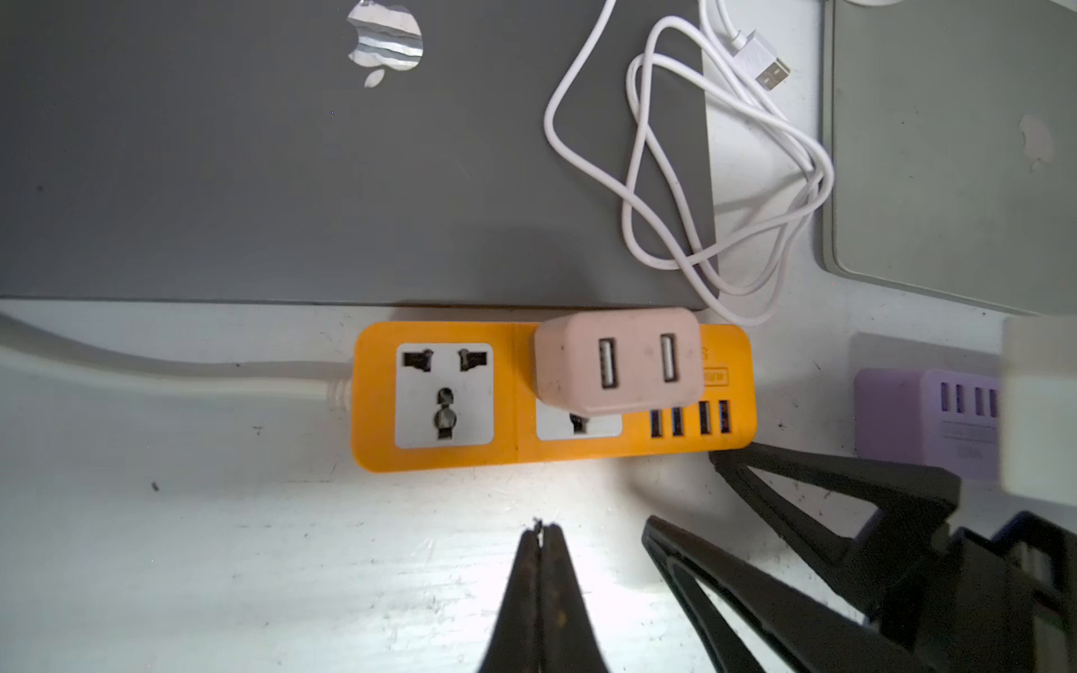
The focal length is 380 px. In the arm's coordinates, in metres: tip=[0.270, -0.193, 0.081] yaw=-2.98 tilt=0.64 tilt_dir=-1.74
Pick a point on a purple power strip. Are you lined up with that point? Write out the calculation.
Purple power strip: at (925, 412)
Where the gripper would land, going straight down: (498, 476)
Offset right in the image ≈ 0.195 m
Offset up in the image ≈ 0.024 m
Image right, in the arm's axes = (cos(yaw), sin(yaw)) = (cos(-2.98), sin(-2.98)) = (-0.987, -0.161)
Image up, in the arm's axes = (-sin(yaw), cos(yaw)) = (0.161, -0.987)
Move = offset right · image right + offset up · image up = 0.195 · (-0.987, -0.161) + 0.024 · (0.161, -0.987) = (-0.189, -0.055) m
Goal = tip + move = (0.270, -0.193) + (-0.189, -0.055) = (0.081, -0.248) m
Length of the move = √((-0.189)² + (-0.055)²) = 0.197 m
Lined up (within 0.02 m)? 0.197 ≥ 0.02, so no
